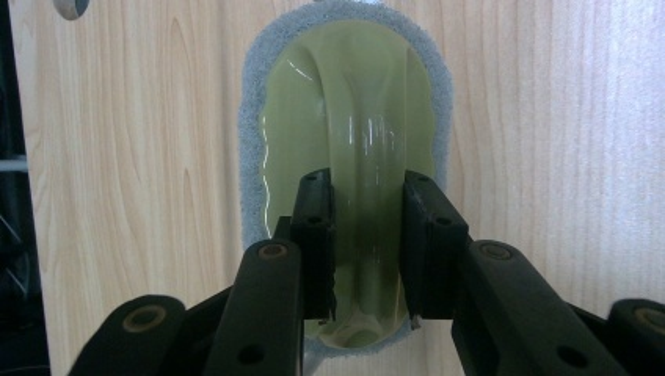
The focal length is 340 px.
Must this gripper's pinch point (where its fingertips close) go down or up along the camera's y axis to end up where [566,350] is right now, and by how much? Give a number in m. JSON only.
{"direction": "down", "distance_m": 0.016}

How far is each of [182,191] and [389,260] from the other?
0.183m

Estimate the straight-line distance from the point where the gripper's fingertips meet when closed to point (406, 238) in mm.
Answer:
27

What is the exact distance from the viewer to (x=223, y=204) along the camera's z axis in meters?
0.220

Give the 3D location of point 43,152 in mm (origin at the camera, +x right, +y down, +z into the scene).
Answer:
(-250, -31, 291)

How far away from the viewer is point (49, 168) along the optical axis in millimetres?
290

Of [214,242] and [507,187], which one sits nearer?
[507,187]

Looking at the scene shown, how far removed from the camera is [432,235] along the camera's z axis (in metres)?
0.075

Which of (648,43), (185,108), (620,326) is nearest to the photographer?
(620,326)

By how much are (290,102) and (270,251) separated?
43 millimetres

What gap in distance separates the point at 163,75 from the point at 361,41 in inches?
7.50

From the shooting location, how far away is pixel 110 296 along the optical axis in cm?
27.8

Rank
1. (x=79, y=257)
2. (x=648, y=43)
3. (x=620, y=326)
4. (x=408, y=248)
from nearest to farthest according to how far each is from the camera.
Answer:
(x=620, y=326), (x=408, y=248), (x=648, y=43), (x=79, y=257)

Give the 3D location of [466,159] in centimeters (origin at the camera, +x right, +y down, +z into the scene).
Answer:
(6.3, -1.4, 16.0)

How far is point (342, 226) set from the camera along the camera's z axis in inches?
3.67

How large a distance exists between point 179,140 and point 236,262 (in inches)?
3.56

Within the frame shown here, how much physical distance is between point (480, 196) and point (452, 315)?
3.66 inches

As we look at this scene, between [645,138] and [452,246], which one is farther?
[645,138]

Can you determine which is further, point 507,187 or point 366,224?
point 507,187

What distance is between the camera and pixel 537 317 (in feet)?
0.178

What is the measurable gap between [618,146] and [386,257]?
115mm

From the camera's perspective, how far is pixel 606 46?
0.442ft

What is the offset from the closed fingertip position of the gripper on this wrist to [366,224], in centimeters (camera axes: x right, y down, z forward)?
(0.0, 0.2, -2.1)

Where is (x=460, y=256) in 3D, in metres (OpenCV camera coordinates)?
(0.028, 0.015, 0.076)

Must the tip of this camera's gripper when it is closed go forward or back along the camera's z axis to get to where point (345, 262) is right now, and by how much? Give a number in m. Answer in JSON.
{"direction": "back", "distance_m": 0.019}

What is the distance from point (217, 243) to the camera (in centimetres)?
22.6

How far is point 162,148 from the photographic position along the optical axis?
236 millimetres
